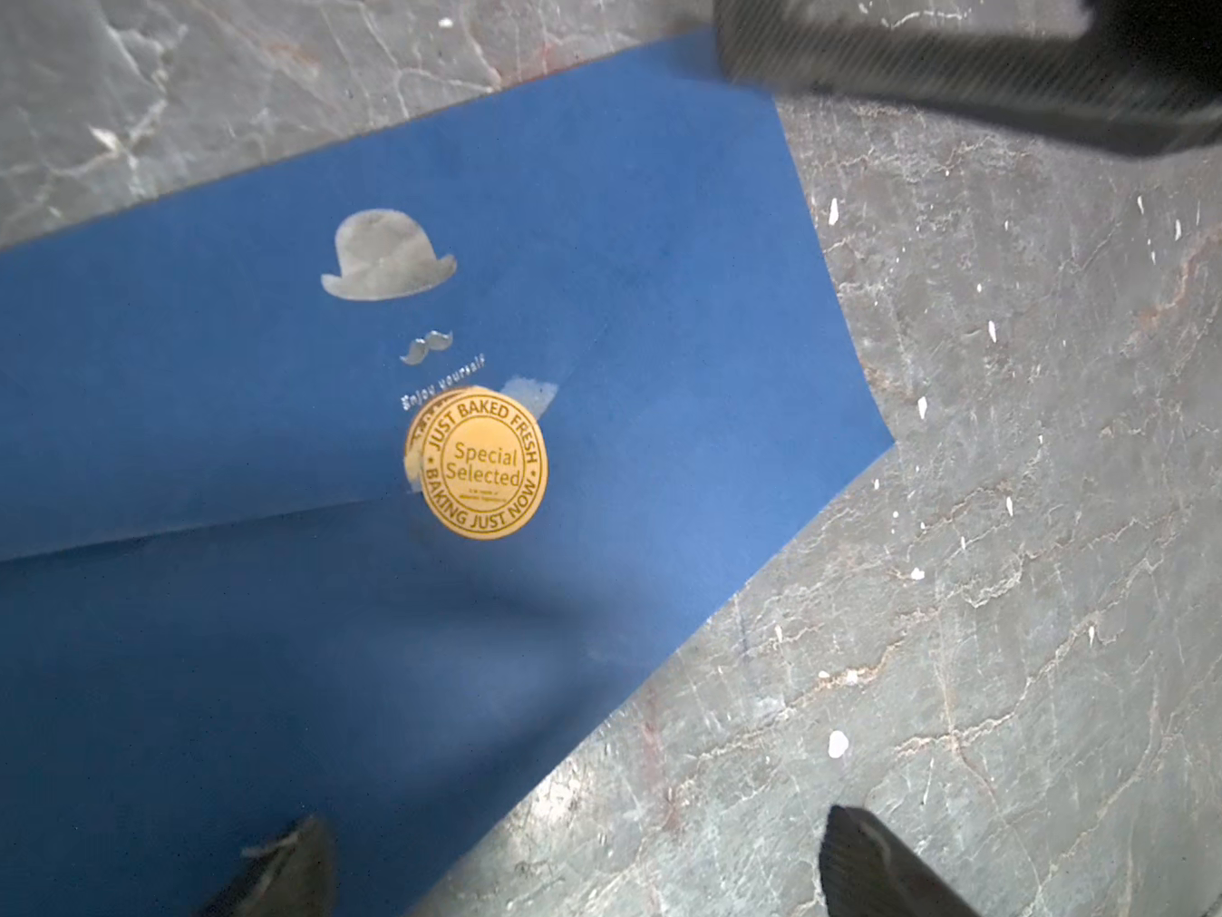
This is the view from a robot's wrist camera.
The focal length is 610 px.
The sticker at (476, 471) or the envelope at (160, 669): which one is nearer the camera?
envelope
Tell me the width of the sticker at (476, 471) in the real world. I need it in inches. Digits only.
0.9
Between the sticker at (476, 471) and the envelope at (160, 669), how far is it? I need it in inches. Digits only.
2.2
